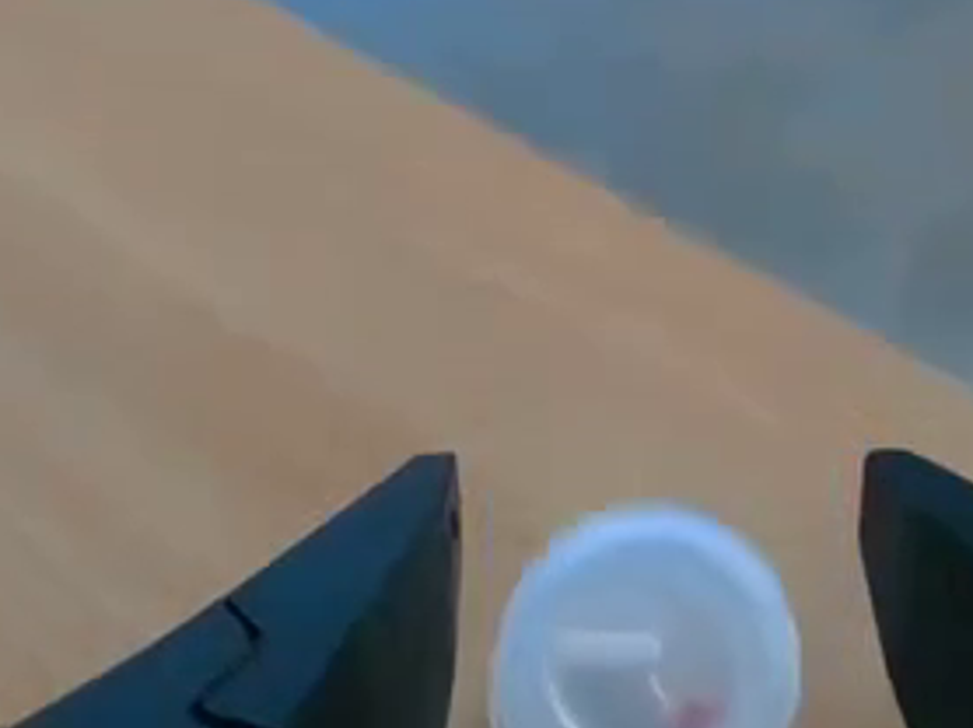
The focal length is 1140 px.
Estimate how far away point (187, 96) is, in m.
0.220
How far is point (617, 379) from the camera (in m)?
0.196
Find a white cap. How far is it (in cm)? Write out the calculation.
Pixel: (645, 649)
Edge pixels: (495, 680), (799, 680)
Span in the image = 799 - 495 = 304 px
Real span ≈ 4.3 cm
Depth = focal length · real span / span in the image = 1140 · 4.3 / 304 = 16.1 cm
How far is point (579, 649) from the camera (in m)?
0.156
